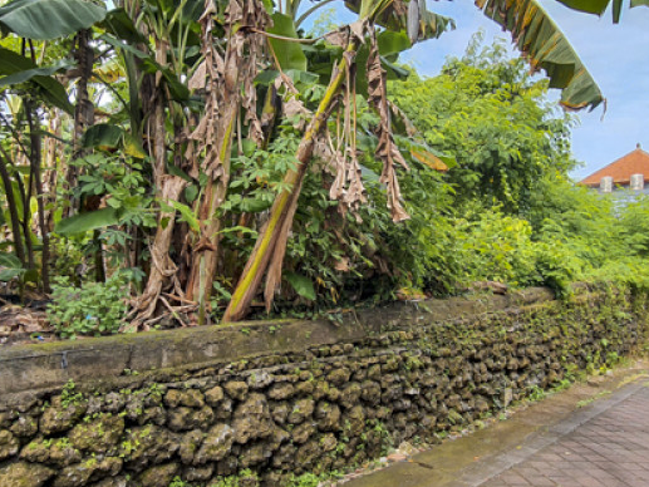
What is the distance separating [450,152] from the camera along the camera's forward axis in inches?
276

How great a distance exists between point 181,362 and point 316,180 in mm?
1486

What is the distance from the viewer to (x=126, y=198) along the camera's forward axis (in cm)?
310

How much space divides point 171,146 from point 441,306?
2856mm

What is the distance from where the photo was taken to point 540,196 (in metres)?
8.86

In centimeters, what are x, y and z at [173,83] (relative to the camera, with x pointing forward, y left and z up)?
(330, 97, 103)

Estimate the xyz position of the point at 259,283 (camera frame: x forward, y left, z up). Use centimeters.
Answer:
(334, 43, -27)

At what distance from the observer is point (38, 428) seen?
7.63 ft

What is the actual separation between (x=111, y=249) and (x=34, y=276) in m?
0.88

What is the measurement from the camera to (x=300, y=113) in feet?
10.3

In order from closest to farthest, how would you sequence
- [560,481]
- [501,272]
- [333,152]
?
1. [333,152]
2. [560,481]
3. [501,272]

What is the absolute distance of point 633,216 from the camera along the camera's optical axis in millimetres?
11738

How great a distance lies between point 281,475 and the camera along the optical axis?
3.23 meters

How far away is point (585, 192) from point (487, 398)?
22.3 ft

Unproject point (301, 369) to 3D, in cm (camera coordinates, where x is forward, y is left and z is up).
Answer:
(348, 15, -88)

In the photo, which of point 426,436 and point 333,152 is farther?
point 426,436

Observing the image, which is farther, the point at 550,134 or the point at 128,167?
the point at 550,134

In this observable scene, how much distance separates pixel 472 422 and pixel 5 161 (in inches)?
186

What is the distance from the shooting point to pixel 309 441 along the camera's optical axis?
3435 mm

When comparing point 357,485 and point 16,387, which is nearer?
point 16,387

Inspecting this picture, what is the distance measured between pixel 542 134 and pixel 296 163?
6.53 m

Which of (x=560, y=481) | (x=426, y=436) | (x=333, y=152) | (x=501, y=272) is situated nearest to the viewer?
(x=333, y=152)

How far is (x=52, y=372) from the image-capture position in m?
2.40
